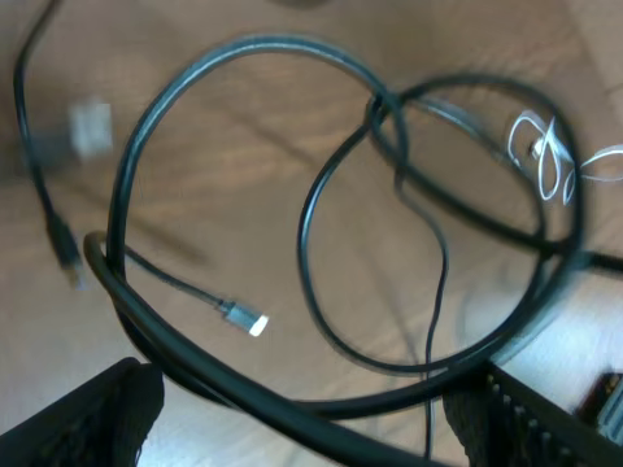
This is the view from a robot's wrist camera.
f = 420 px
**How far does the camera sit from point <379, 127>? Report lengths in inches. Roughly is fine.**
Its depth is about 17 in.

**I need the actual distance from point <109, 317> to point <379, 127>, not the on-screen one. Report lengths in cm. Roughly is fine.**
About 30 cm.

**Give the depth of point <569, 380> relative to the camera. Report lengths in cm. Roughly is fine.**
About 50 cm from the camera.

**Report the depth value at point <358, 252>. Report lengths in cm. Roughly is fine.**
About 38 cm from the camera.

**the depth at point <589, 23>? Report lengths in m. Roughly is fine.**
Maybe 0.72 m.

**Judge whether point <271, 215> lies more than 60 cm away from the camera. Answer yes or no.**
no

